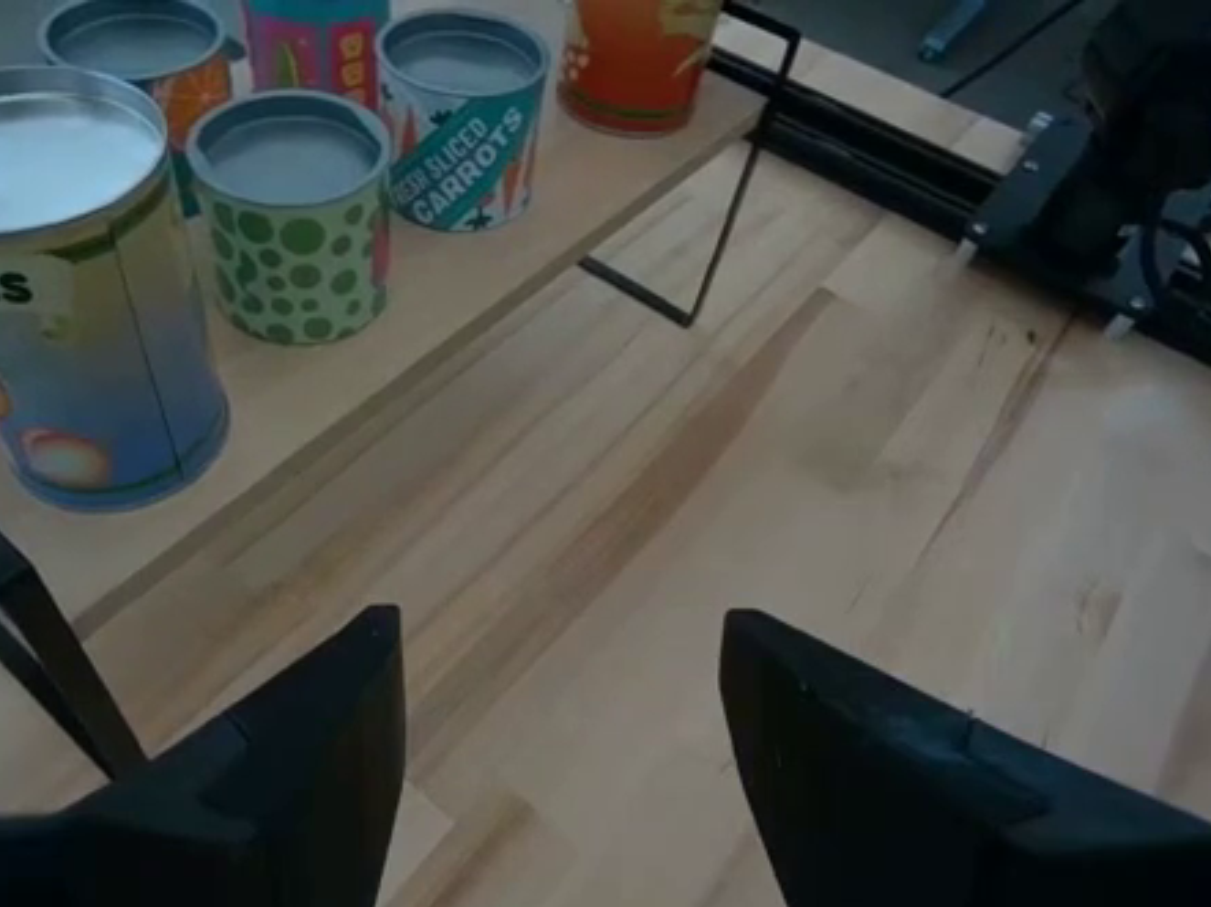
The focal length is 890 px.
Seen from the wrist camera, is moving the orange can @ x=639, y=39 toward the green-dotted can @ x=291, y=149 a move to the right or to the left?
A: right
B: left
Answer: B
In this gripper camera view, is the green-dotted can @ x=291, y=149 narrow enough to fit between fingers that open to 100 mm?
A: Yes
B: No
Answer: A
